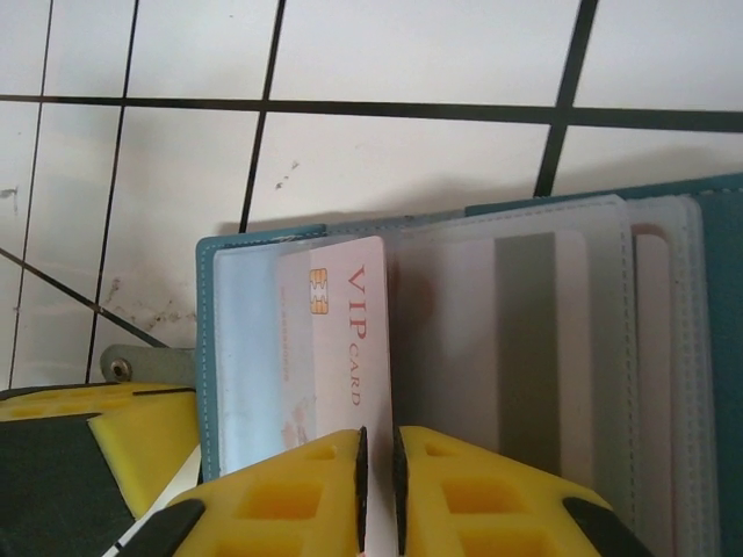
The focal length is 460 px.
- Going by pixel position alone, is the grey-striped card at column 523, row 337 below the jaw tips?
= no
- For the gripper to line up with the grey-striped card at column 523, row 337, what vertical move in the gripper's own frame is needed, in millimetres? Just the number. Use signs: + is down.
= -29
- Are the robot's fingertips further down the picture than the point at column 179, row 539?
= no
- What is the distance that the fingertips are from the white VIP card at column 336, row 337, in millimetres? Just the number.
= 26
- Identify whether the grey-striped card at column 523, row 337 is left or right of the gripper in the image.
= right
